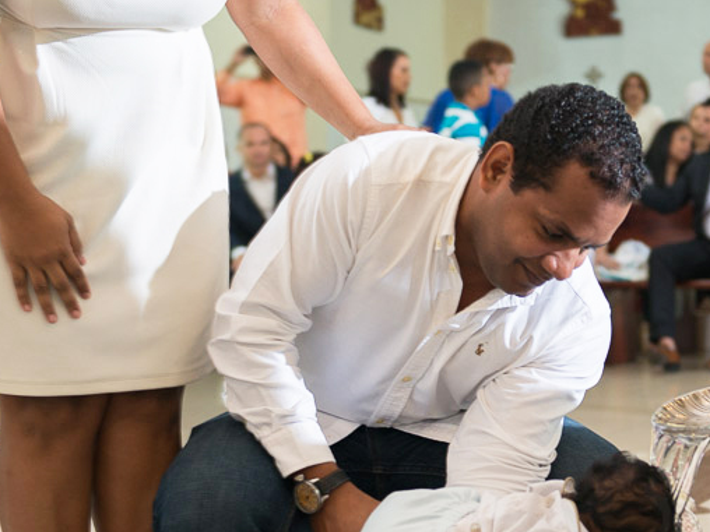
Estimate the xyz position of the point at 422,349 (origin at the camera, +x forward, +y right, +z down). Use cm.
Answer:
(205, 10, 12)

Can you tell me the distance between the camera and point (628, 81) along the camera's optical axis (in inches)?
445

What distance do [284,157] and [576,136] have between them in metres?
6.22

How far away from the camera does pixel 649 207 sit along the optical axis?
27.6 feet

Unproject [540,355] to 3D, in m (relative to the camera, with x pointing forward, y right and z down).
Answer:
(2.09, 0.27, 0.13)

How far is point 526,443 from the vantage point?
2018mm

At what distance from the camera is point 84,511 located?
198 centimetres

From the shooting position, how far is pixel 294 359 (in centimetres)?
201

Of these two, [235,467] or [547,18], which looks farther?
[547,18]

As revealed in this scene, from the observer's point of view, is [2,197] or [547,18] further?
[547,18]

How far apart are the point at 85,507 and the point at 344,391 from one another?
40 centimetres

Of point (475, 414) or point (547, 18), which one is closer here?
point (475, 414)

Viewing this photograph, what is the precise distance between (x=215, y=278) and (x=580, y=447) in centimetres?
58

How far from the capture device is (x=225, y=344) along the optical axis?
1949 millimetres

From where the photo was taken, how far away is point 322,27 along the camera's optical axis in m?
11.2

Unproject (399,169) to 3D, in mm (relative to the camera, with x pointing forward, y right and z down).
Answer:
(2063, 62, -135)

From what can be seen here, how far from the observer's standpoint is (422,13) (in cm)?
1381

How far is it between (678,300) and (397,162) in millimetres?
7001

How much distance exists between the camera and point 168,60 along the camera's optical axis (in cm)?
200

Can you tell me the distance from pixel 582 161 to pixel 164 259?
0.58m

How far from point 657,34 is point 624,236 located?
5526 millimetres
